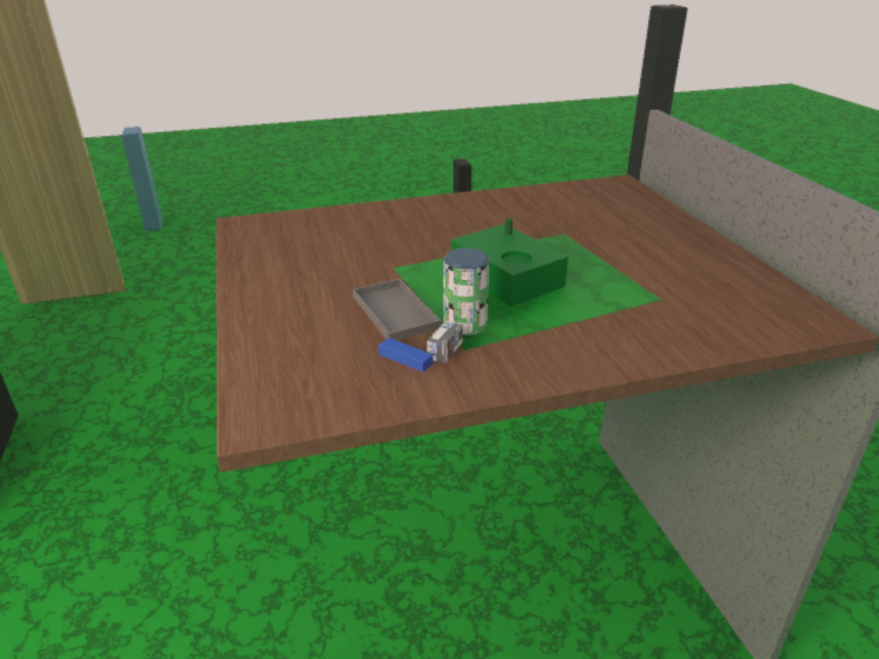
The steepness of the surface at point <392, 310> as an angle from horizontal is 0°.
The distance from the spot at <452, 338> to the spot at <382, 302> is 19.2 centimeters.
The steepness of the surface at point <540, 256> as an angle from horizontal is 0°.
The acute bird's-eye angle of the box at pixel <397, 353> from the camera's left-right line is 35°.
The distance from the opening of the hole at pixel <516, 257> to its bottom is 0.8 centimeters.
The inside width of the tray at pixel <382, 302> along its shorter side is 8.2 centimeters.
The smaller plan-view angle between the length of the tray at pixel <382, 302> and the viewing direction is 26°.
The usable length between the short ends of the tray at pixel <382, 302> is 15.2 centimeters.
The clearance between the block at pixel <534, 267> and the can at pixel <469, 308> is 6.7 centimeters.
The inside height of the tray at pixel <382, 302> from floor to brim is 1.4 centimeters.
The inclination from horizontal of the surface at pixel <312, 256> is 0°.
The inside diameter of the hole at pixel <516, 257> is 5.3 centimeters.
